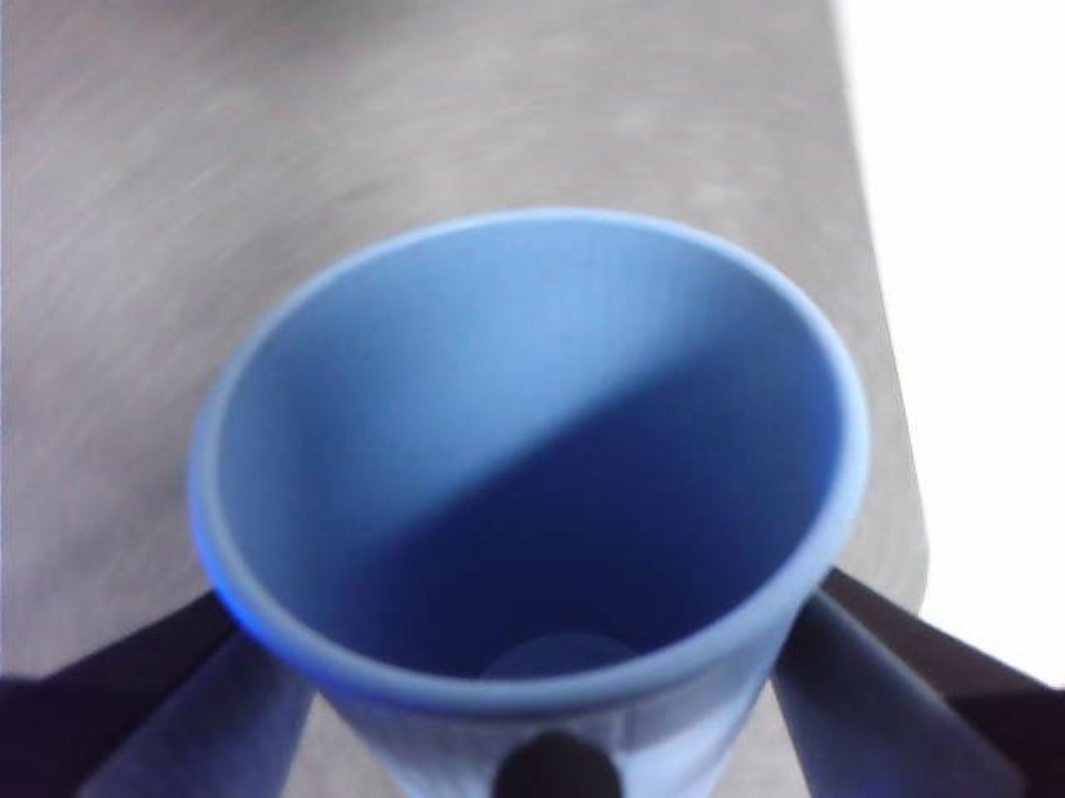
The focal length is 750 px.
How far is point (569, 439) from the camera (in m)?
0.132
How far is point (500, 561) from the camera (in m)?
0.113
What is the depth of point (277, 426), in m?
0.094
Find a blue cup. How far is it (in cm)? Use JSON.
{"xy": [526, 474], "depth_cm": 13.7}
